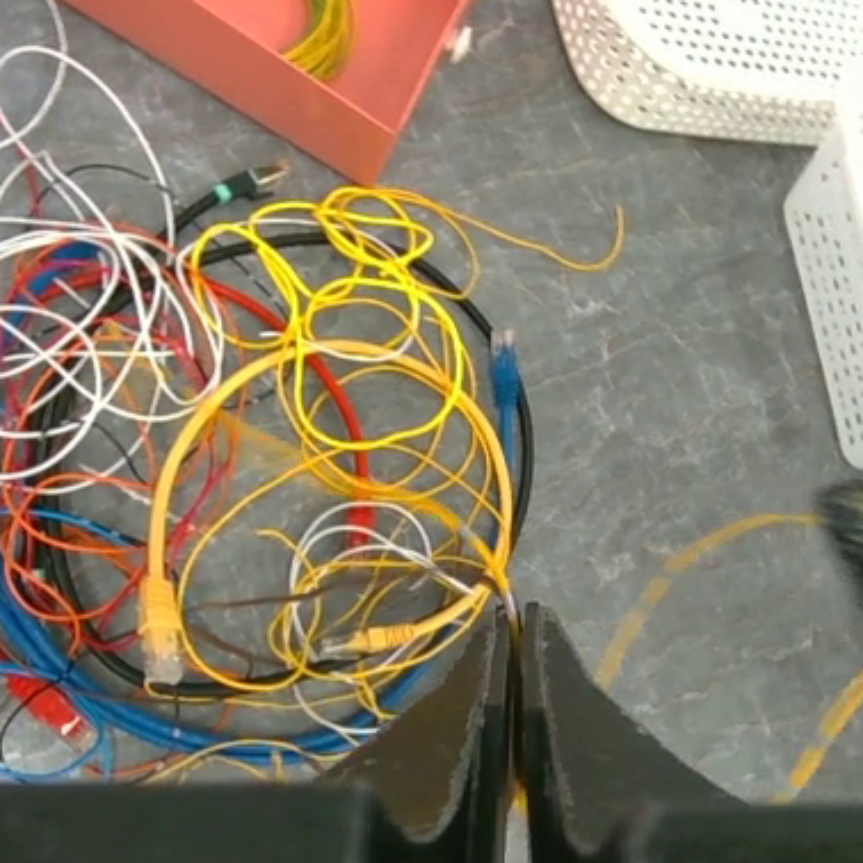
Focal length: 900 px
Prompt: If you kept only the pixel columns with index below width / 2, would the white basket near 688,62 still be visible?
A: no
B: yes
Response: A: no

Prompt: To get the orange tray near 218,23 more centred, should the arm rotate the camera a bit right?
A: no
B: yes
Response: A: no

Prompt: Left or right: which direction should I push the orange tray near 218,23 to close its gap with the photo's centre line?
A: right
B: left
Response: A: right

